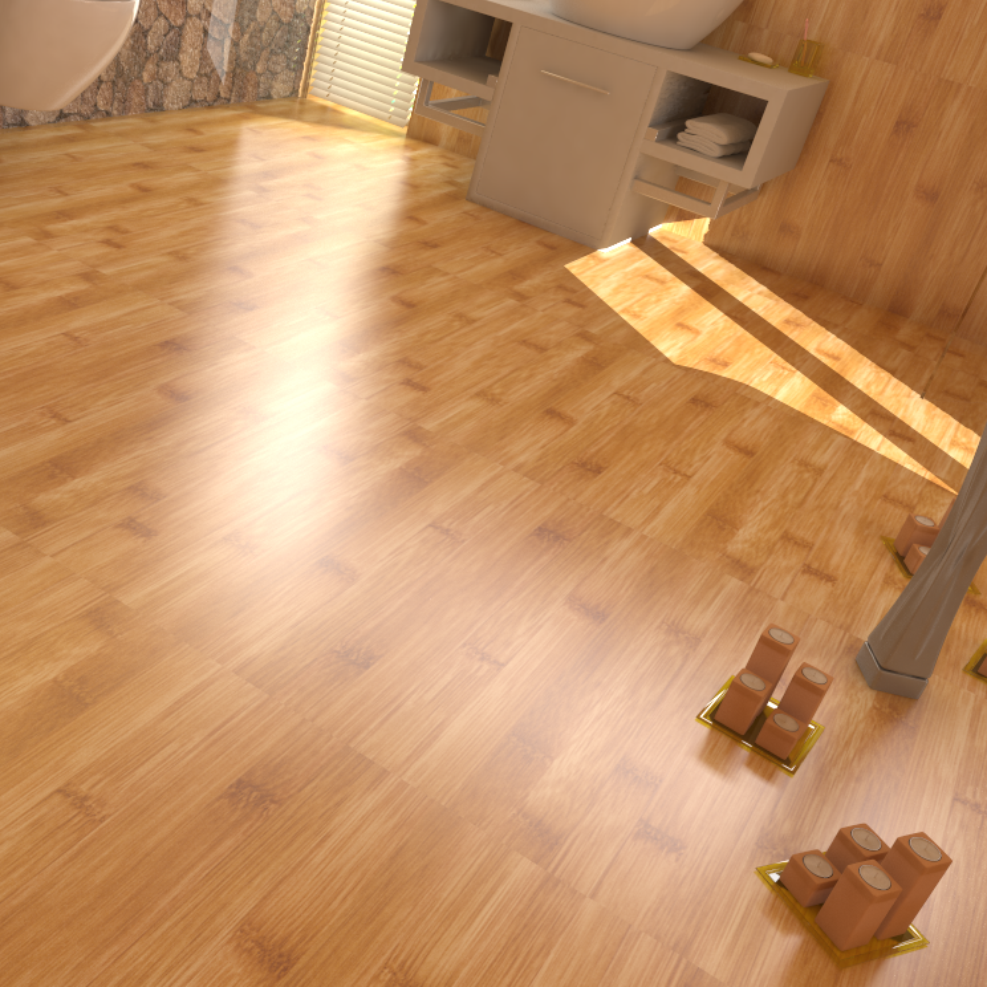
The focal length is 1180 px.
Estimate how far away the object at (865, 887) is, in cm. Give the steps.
Opposite edges: (757, 868), (948, 867)
True span ~ 21.7 cm
Span in pixels = sqrt((948 - 757)**2 + (868 - 867)**2) = 191 px
Depth = focal length * true span / span in pixels = 1180 * 21.7 / 191 = 134.1 cm
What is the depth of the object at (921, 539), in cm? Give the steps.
Opposite edges: (946, 509), (978, 594)
True span ~ 16.5 cm
Span in pixels = sqrt((978 - 946)**2 + (594 - 509)**2) = 91 px
Depth = focal length * true span / span in pixels = 1180 * 16.5 / 91 = 214.0 cm
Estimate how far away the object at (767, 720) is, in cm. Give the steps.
Opposite edges: (799, 637), (731, 737)
True span ~ 16.5 cm
Span in pixels = sqrt((799 - 731)**2 + (737 - 637)**2) = 121 px
Depth = focal length * true span / span in pixels = 1180 * 16.5 / 121 = 160.9 cm
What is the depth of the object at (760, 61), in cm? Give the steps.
Opposite edges: (739, 55), (778, 65)
True span ~ 11.8 cm
Span in pixels = sqrt((778 - 739)**2 + (65 - 55)**2) = 40 px
Depth = focal length * true span / span in pixels = 1180 * 11.8 / 40 = 348.1 cm
